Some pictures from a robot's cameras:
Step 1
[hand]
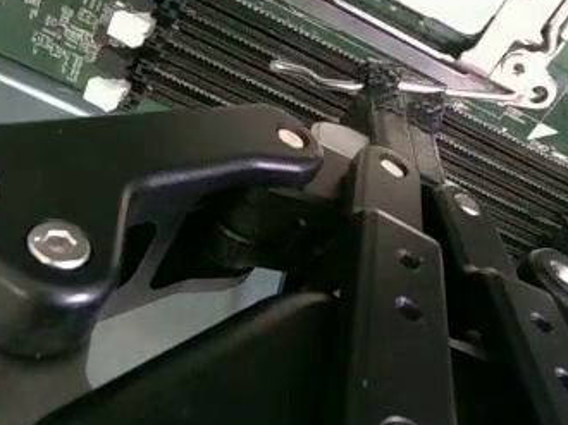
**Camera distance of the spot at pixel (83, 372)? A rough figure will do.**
7 cm.

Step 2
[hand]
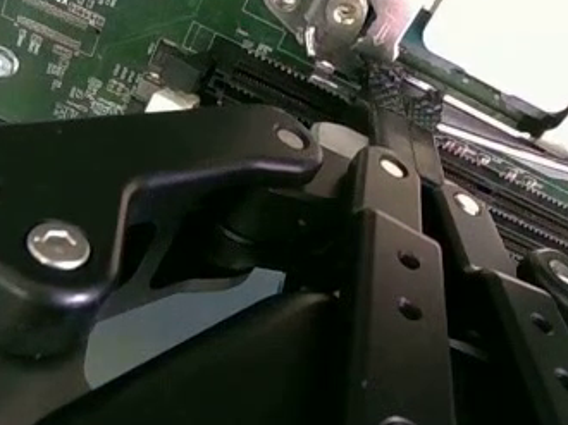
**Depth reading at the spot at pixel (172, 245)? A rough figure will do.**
10 cm.

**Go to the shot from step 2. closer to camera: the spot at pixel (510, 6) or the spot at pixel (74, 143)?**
The spot at pixel (74, 143).

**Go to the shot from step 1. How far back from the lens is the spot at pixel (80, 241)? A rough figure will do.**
8 cm.

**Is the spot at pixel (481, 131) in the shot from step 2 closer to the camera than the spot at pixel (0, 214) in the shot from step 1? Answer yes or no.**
No.

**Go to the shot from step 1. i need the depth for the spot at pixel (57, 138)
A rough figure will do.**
9 cm.

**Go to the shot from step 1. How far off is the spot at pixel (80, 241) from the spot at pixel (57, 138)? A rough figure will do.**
2 cm.

